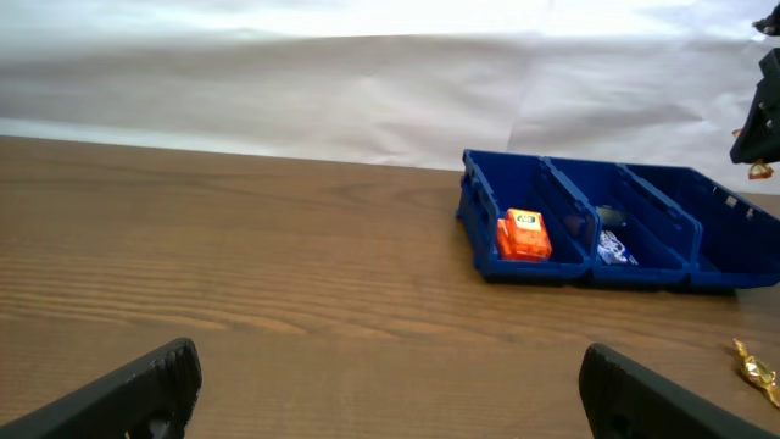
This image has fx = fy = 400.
| fingertip-to-gold candy @ [757, 371] distance (inches) | 14.9 |
| the orange candy @ [524, 239] approach depth from the gripper tips (inches) | 10.9 |
| the orange candy @ [524, 239] lateral offset from jaws (inches) | right: 4.8 |
